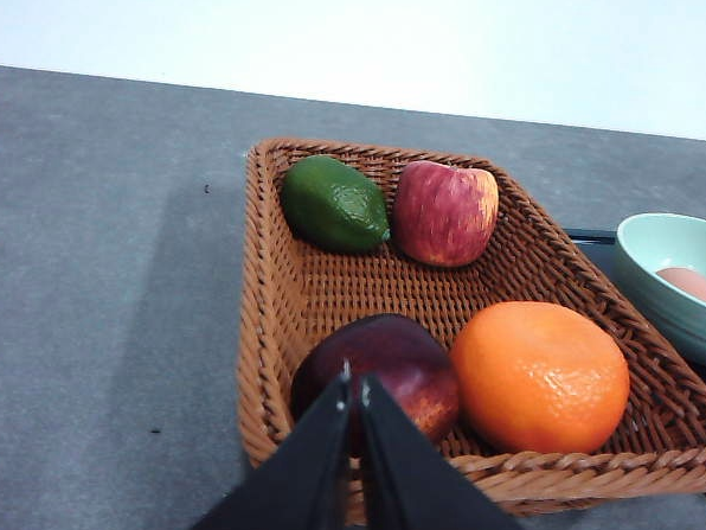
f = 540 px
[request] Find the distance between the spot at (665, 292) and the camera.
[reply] 31.2 centimetres.
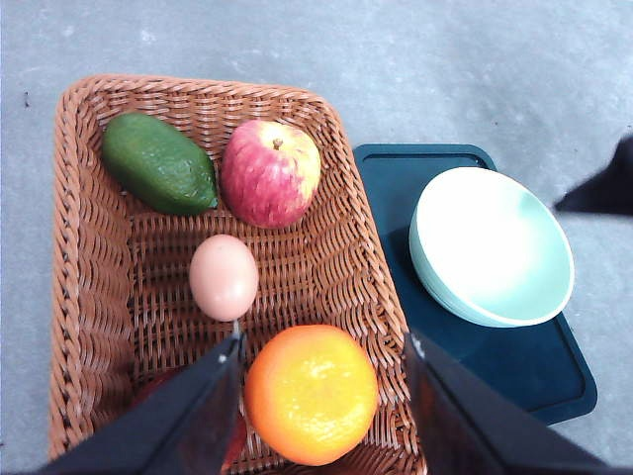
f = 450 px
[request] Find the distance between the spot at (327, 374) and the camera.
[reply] 25.1 centimetres.
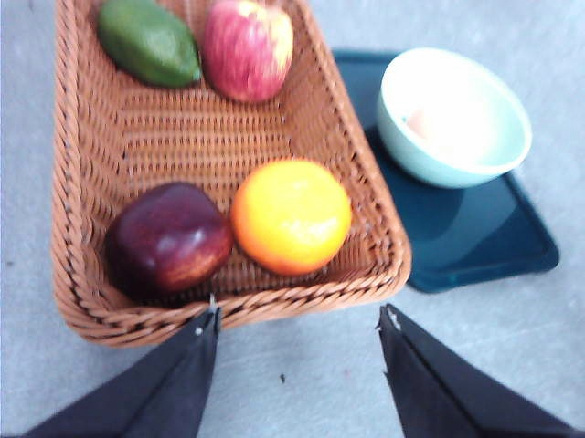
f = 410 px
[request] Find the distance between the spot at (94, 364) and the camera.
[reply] 24.0 centimetres.
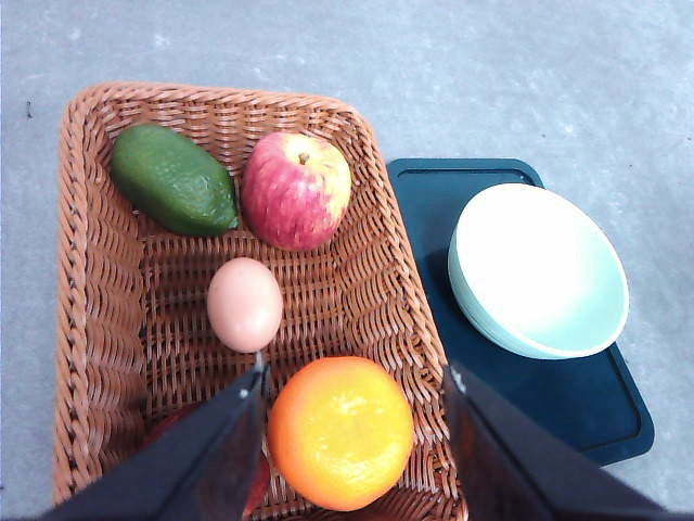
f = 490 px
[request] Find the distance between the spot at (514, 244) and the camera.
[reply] 41.4 centimetres.
